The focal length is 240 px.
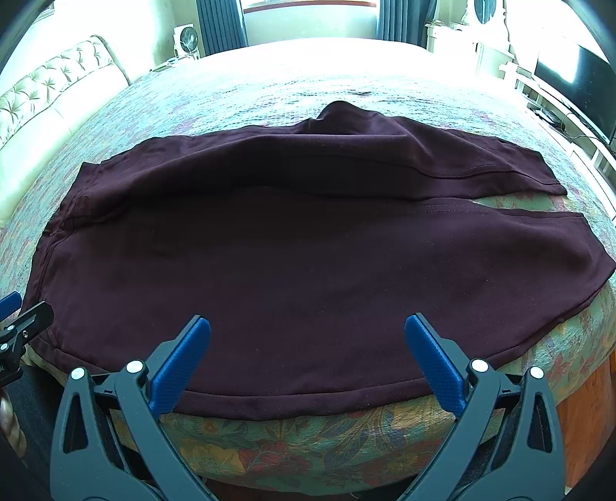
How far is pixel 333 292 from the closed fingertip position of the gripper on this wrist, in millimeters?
18

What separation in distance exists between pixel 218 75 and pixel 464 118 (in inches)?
24.14

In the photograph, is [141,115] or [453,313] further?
[141,115]

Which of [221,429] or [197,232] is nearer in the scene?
[221,429]

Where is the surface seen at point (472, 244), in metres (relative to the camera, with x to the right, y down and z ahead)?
(0.119, -0.003, 0.140)

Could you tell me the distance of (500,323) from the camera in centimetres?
10.8

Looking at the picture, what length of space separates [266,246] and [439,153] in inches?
7.46

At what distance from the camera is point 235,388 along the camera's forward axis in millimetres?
105

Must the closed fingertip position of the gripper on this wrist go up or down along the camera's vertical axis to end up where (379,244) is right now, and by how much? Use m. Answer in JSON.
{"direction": "up", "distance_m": 0.039}

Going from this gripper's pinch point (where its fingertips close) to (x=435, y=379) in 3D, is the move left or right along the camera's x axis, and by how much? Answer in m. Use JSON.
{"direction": "right", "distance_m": 0.049}

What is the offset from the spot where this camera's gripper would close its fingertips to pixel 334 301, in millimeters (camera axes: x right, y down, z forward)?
(14, -6, 2)

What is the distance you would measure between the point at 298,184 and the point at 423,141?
0.454 feet

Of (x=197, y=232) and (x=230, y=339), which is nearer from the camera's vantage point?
(x=230, y=339)

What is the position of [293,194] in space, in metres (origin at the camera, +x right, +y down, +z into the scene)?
(-0.011, -0.042, 0.179)

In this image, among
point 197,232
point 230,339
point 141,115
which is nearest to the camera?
point 230,339

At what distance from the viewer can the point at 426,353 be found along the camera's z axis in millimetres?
83

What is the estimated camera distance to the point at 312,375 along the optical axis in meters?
0.108

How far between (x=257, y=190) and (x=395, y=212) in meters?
0.108

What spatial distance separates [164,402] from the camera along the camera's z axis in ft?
0.183

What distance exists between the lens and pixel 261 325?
0.127 m

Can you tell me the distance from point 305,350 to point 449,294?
9.5cm

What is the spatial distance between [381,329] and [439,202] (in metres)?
0.116

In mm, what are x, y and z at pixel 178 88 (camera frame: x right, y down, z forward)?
(-375, -461, 489)

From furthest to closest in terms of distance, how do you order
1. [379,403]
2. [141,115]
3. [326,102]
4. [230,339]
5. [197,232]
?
[141,115] → [326,102] → [197,232] → [230,339] → [379,403]

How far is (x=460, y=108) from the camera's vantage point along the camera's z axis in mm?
301

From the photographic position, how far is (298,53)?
593 millimetres

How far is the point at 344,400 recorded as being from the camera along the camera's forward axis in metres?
0.098
